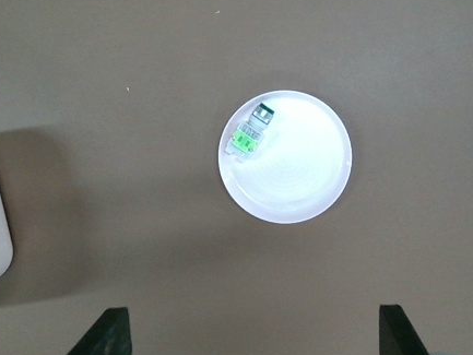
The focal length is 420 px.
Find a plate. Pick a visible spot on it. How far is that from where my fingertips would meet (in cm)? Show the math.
Where the fingertips would meet: pixel (255, 314), depth ≈ 16.4 cm
Plate: pixel (294, 177), depth ≈ 60.0 cm
Ahead = object depth - fingertip depth = 60.0 - 16.4 = 43.6 cm
Right of the fingertips ≈ 2.6 cm
Down from the fingertips ≈ -3.5 cm
Distance = √(ahead² + right² + down²) = √(43.6² + 2.6² + (-3.5)²) = 43.8 cm
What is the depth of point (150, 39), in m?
0.595
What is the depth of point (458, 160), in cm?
59.3
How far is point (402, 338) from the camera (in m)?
0.123
